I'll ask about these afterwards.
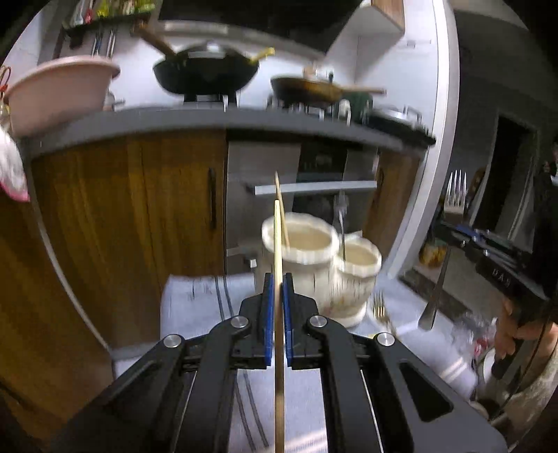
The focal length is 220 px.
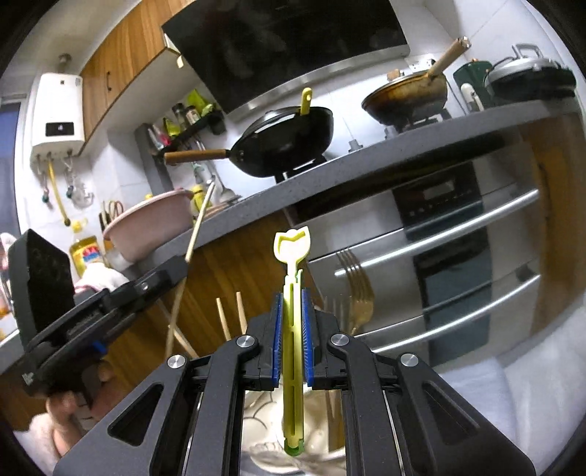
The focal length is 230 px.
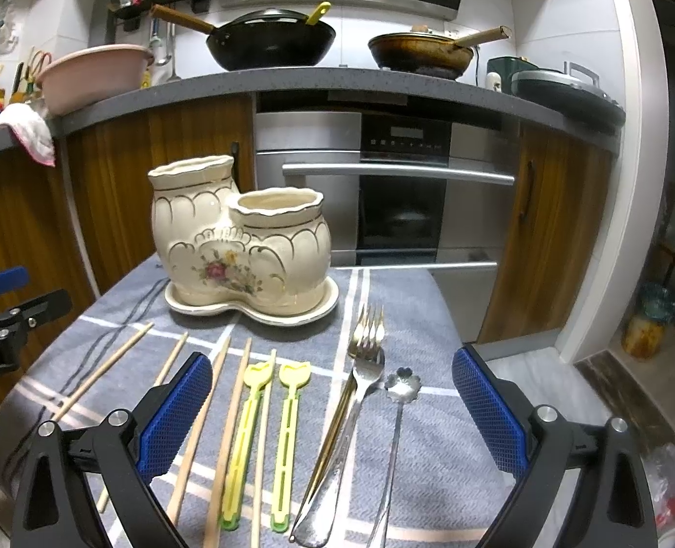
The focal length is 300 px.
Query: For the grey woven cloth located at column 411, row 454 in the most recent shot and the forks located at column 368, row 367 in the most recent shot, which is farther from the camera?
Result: The forks is farther.
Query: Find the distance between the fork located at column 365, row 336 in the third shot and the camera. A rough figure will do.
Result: Somewhere near 11 inches.
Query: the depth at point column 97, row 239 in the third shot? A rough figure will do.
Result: Its depth is about 21 inches.
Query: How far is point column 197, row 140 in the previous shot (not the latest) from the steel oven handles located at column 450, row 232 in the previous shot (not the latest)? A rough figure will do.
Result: They're about 42 inches apart.
